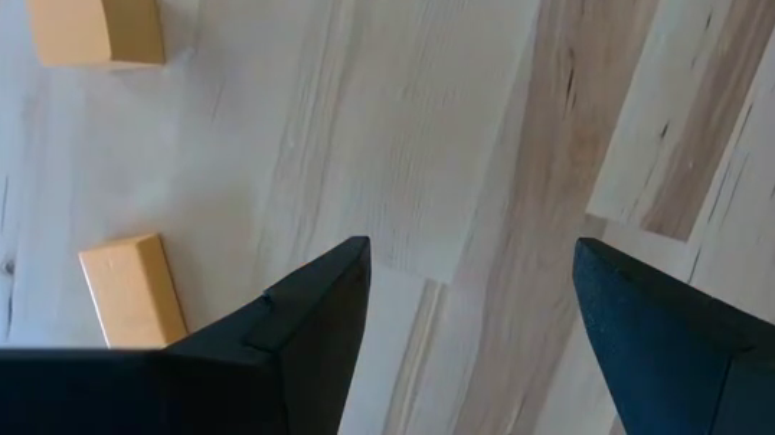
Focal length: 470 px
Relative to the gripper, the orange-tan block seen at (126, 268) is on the left.
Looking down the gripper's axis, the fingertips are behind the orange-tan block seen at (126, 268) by 3.1 in.
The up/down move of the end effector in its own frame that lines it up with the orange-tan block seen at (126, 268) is 2.0 in down.
